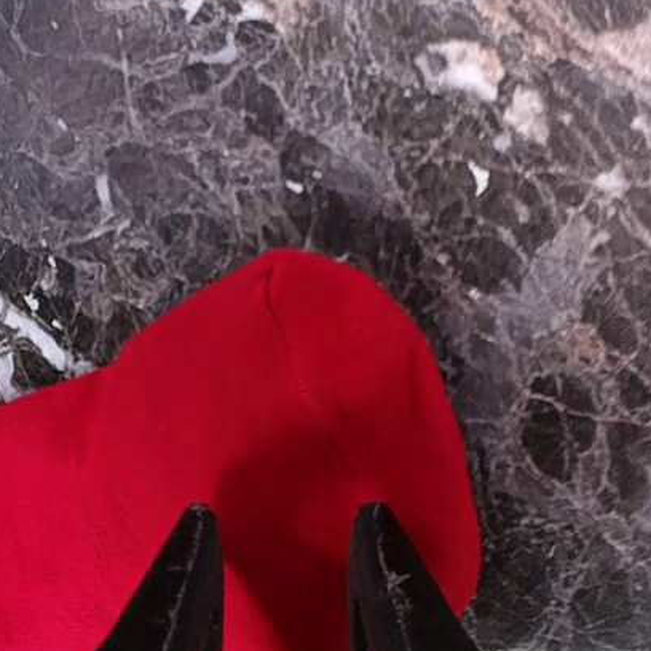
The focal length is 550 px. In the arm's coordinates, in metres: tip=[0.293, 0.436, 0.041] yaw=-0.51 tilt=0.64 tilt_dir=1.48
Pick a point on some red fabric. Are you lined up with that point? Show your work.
Red fabric: pixel (283, 404)
Where the gripper would land if lowered straight down: (304, 519)
Gap right in the image ≈ -0.003 m
Gap up in the image ≈ 0.020 m
Image right, in the arm's axes = (cos(yaw), sin(yaw)) = (cos(-0.51), sin(-0.51)) = (0.873, -0.488)
Image up, in the arm's axes = (-sin(yaw), cos(yaw)) = (0.488, 0.873)
Move = gap right * image right + gap up * image up = -0.003 * (0.873, -0.488) + 0.020 * (0.488, 0.873) = (0.007, 0.019) m
Goal = tip + move = (0.293, 0.436) + (0.007, 0.019) = (0.300, 0.455) m
Length of the move = sqrt(0.007^2 + 0.019^2) = 0.02025 m
Lined up (within 0.02 m)? 0.02025 >= 0.02, so no
